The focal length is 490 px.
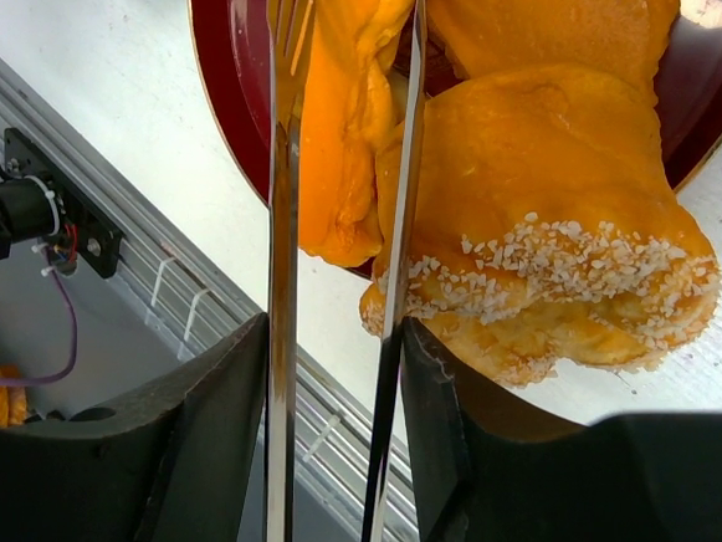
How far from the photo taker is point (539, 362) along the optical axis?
0.657 ft

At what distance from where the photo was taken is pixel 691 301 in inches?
5.66

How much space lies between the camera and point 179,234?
0.46 metres

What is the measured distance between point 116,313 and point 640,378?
513mm

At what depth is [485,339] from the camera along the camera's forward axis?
19.8 centimetres

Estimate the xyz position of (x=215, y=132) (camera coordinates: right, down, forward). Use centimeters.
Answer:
(-11.0, -10.5, 36.5)

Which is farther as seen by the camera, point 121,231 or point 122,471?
point 121,231

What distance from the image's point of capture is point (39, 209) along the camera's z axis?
0.49m

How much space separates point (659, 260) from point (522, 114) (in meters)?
0.06

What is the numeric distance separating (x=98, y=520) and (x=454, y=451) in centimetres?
4.4

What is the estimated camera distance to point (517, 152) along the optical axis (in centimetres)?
15.6

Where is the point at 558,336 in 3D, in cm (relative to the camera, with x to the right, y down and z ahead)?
(7.8, 2.6, 19.1)

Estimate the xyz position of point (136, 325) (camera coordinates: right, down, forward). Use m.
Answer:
(-0.246, 0.059, 0.528)

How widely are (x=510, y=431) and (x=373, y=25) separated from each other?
0.509 ft

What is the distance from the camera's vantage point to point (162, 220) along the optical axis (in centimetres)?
46.3

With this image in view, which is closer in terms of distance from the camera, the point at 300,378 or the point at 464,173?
the point at 464,173

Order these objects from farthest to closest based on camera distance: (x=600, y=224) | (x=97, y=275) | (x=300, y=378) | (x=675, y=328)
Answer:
(x=97, y=275), (x=300, y=378), (x=675, y=328), (x=600, y=224)

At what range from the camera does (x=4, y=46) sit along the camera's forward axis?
19.17 inches

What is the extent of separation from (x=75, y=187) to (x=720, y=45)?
0.54m

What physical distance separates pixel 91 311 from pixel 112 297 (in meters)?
0.06

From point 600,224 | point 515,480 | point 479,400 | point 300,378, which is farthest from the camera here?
point 300,378

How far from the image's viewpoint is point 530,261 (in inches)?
5.56
